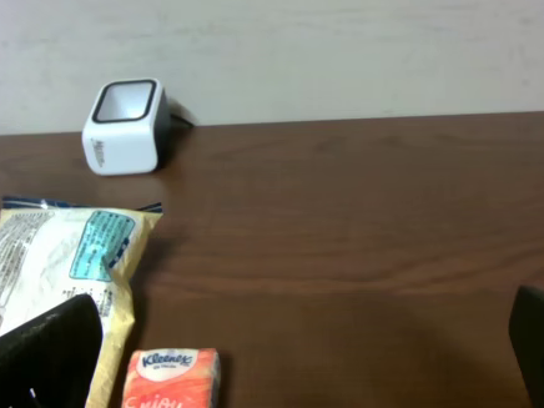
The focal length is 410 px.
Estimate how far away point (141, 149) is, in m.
0.483
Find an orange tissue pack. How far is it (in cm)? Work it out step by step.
Position in the image: (171, 374)
Endpoints: (126, 378), (218, 378)
Size in pixels = 218 − 126 = 92 px
True size ≈ 5.2 cm
Depth = focal length × true size ÷ size in pixels = 410 × 5.2 ÷ 92 = 23.2 cm
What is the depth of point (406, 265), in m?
0.339
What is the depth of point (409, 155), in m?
0.503
